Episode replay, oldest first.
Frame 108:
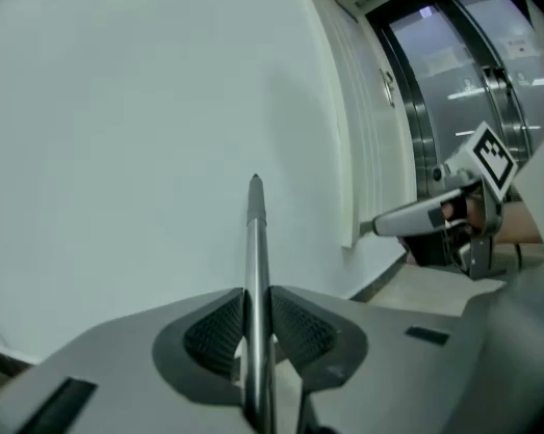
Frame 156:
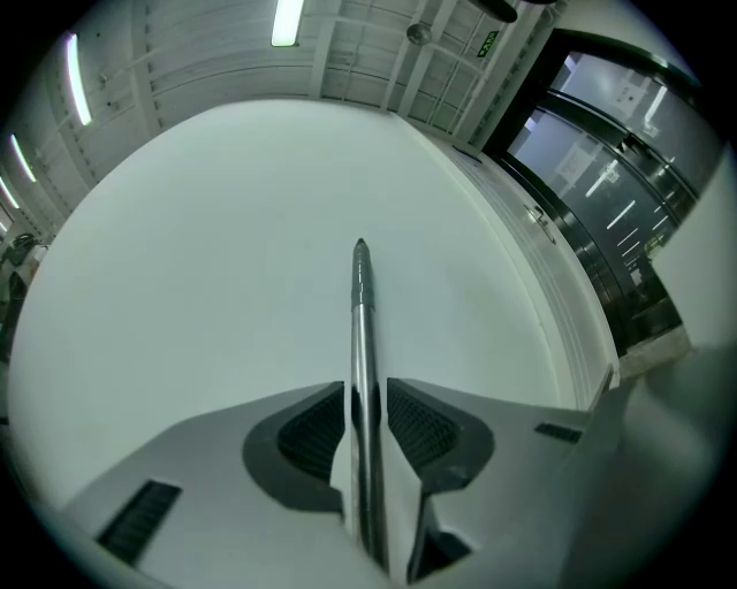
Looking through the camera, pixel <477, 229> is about 35.4 cm away.
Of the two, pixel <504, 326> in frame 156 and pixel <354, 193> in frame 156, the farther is pixel <354, 193> in frame 156.
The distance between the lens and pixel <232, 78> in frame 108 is 23.5 cm.
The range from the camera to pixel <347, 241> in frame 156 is 22.2 cm.
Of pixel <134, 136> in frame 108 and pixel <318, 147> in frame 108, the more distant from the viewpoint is pixel <318, 147> in frame 108.
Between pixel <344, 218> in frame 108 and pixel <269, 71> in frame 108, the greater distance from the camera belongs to pixel <344, 218> in frame 108.
